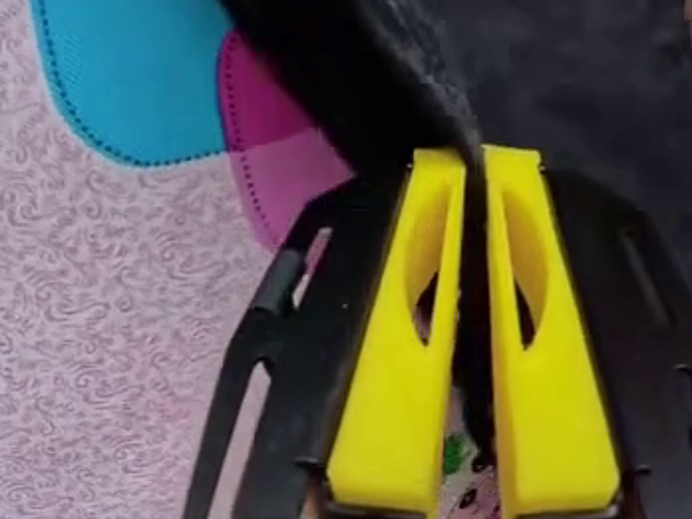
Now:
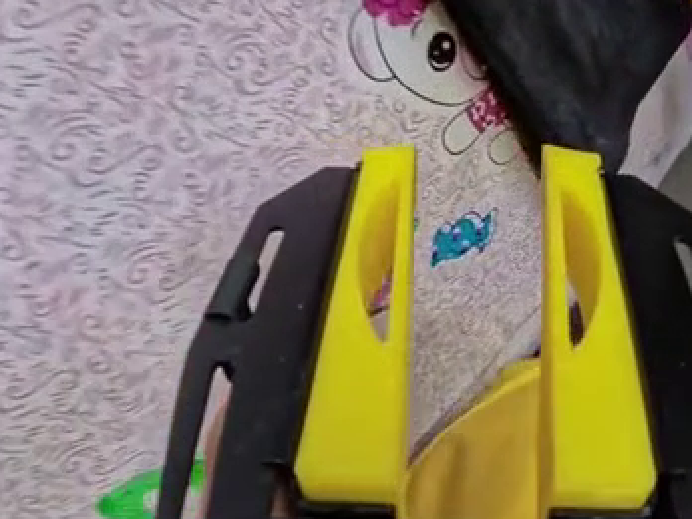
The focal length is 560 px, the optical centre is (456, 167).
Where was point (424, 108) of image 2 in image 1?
out of view
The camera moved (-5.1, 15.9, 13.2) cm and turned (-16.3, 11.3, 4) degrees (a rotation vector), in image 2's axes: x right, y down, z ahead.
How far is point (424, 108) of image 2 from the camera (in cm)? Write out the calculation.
Match in image 1: out of view, so can't triangulate
Depth by eye ≈ 19.2 cm
